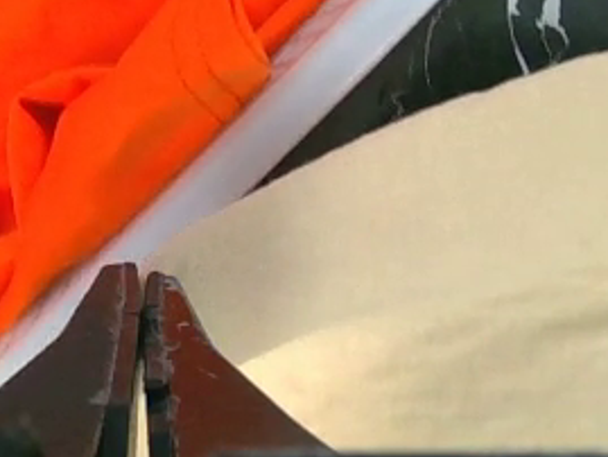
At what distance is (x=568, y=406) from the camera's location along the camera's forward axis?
28.6 cm

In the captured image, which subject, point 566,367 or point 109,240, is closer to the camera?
point 109,240

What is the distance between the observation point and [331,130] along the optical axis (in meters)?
0.315

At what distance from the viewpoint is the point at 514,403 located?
284mm

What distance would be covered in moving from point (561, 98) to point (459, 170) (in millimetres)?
32

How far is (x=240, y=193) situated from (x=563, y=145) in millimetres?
80

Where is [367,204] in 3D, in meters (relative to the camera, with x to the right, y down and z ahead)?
(0.014, -0.006, 0.206)

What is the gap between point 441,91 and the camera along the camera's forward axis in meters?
0.317

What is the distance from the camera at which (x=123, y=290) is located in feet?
0.426

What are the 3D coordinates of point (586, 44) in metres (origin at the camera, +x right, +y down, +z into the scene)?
(0.095, -0.064, 0.318)

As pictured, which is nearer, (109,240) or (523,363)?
(109,240)

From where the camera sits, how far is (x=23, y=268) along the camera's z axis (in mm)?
234

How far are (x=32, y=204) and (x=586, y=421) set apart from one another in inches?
7.04

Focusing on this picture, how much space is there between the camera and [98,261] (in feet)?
0.700

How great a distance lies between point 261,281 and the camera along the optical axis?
19.5 centimetres

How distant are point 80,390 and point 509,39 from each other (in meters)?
0.259

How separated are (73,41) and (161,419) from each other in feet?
0.756

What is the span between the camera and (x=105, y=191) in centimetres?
21.8

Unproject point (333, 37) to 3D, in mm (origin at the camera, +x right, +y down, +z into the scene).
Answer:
(7, -46, 213)

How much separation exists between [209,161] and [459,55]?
0.452ft

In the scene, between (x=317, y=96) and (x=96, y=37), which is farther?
(x=96, y=37)
